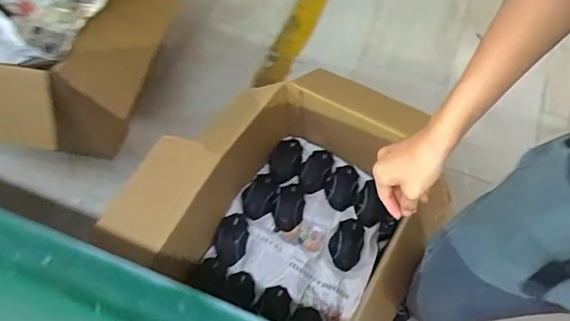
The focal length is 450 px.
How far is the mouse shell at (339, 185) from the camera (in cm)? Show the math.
Opposite edges: (342, 166), (342, 211)
Physical size ≈ 11.1 cm
Apparent size = 211 - 166 = 45 px
Distance = focal length * physical size / apparent size = 450 * 11.1 / 45 = 111.0 cm
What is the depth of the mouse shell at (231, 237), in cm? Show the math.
Opposite edges: (236, 213), (226, 266)
Physical size ≈ 12.5 cm
Apparent size = sqrt((236 - 226)^2 + (266 - 213)^2) = 54 px
Distance = focal length * physical size / apparent size = 450 * 12.5 / 54 = 104.2 cm
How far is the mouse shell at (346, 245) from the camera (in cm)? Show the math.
Opposite edges: (352, 218), (339, 269)
Physical size ≈ 12.3 cm
Apparent size = sqrt((352 - 339)^2 + (269 - 218)^2) = 53 px
Distance = focal length * physical size / apparent size = 450 * 12.3 / 53 = 104.4 cm
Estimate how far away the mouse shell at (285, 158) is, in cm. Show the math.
Opposite edges: (283, 139), (283, 182)
Physical size ≈ 10.6 cm
Apparent size = 182 - 139 = 43 px
Distance = focal length * physical size / apparent size = 450 * 10.6 / 43 = 110.9 cm
